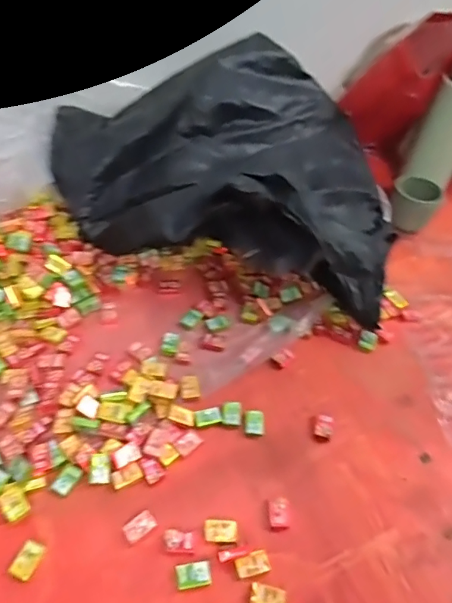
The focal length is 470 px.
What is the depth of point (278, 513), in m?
0.409
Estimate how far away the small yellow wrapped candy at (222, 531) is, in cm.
39.8
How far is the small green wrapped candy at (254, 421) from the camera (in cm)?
46.7
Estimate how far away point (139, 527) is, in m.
0.395
